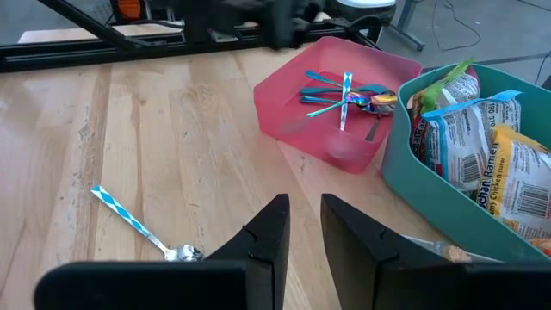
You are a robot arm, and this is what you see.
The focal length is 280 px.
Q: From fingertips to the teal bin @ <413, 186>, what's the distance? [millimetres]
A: roughly 265 millimetres
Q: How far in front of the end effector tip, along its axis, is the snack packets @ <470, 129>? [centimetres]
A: 20.9 centimetres more.
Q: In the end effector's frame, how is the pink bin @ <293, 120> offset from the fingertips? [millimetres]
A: The TCP reaches the pink bin @ <293, 120> after a tool-frame translation of 10 millimetres right, 32 millimetres down and 271 millimetres forward.
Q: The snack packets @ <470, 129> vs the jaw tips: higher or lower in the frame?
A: The snack packets @ <470, 129> is higher in the frame.
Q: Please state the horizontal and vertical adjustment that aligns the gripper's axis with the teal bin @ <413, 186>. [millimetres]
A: In gripper coordinates, pointing the fingers straight at the teal bin @ <413, 186> calls for a shift of 149 millimetres right and 92 millimetres down.
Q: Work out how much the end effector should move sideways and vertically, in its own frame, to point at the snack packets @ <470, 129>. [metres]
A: Move the gripper 0.208 metres right and 0.026 metres down.
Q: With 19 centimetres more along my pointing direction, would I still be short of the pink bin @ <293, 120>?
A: Yes.
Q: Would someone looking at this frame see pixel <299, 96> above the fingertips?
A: Yes.
